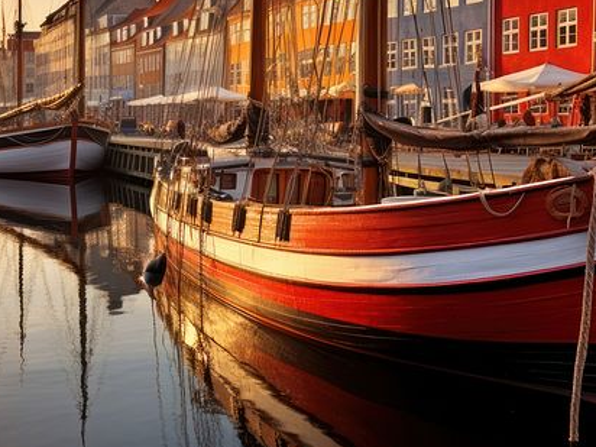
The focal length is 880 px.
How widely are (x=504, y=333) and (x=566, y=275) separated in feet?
3.31

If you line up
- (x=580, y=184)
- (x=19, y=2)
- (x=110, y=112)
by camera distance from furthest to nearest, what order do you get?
(x=110, y=112)
(x=19, y=2)
(x=580, y=184)

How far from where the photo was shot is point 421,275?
9.36 meters

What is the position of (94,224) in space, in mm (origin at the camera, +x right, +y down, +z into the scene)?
(-6113, 29, 26398)

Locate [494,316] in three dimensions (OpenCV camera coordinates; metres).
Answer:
(1.98, 0.93, 9.10)

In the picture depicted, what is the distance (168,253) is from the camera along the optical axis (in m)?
18.2

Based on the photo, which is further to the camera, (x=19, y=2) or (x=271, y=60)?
(x=19, y=2)

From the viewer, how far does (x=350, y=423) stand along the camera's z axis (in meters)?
9.49

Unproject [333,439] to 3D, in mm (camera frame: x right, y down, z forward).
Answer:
(351, 2153, 9052)

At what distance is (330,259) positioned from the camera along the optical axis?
34.6ft

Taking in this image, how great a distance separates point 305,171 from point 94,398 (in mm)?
5037

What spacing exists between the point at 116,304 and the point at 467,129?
288 inches

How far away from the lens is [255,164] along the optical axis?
14.9 metres

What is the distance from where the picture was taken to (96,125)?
140 feet

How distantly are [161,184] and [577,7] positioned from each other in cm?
2165

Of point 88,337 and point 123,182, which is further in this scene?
point 123,182

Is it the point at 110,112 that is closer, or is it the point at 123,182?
the point at 123,182

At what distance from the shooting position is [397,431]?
30.2 ft

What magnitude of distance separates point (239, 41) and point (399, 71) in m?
12.5

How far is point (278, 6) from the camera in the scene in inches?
700

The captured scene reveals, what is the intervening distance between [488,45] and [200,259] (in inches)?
1039

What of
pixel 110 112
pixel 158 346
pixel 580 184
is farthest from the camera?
pixel 110 112

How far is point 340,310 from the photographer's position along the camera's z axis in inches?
425
